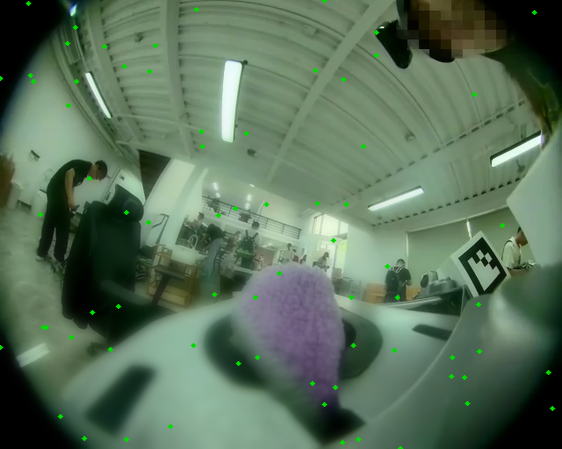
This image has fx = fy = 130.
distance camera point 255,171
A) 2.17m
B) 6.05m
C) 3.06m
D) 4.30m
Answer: C)
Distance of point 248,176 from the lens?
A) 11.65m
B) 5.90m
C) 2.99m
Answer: C)
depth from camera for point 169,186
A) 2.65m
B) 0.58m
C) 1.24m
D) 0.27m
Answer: A)
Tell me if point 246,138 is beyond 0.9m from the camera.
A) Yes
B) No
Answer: A)
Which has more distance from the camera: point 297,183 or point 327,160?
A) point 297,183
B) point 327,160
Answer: A)
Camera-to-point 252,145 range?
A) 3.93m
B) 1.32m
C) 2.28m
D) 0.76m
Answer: C)
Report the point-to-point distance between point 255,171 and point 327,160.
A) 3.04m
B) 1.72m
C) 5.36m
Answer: B)
